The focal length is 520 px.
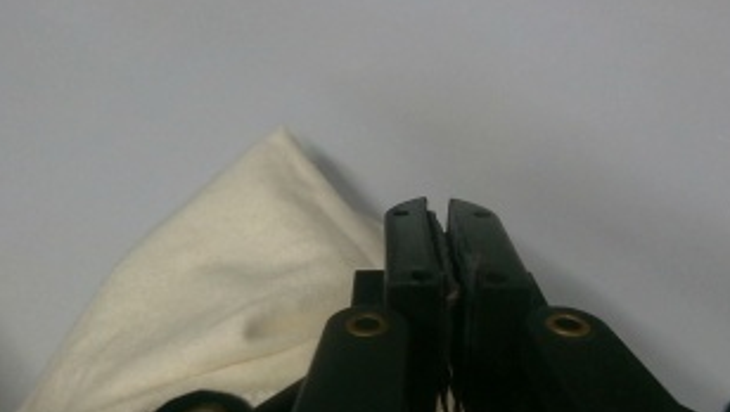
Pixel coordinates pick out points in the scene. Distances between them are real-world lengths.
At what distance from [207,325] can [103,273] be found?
0.189ft

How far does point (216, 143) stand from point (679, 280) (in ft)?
0.499

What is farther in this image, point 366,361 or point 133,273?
point 133,273

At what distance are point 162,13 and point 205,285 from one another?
0.142 m

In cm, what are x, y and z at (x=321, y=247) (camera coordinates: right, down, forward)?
(-1.2, 1.1, 14.1)

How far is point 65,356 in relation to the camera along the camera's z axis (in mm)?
152

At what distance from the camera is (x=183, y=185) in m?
0.177

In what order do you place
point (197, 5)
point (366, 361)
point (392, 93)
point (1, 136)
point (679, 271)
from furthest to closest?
point (197, 5), point (1, 136), point (392, 93), point (679, 271), point (366, 361)

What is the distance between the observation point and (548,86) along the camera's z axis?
17.3 cm

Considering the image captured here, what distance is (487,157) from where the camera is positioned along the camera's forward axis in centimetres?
16.4

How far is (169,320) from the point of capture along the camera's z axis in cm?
13.9

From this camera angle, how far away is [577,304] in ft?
0.446

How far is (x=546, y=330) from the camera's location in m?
0.070

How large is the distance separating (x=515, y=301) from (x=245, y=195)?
108 millimetres

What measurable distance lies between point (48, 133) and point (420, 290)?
0.597ft

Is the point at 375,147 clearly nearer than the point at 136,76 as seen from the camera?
Yes

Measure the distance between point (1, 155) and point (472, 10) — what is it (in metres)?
0.188

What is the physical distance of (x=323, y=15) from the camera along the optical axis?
210 mm

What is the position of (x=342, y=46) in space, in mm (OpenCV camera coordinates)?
(-8, -61, 199)

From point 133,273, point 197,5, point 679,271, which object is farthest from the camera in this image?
point 197,5

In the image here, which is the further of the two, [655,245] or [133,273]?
[133,273]

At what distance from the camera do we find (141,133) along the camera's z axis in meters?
0.193

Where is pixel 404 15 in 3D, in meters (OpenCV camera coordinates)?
(0.016, -0.075, 0.202)
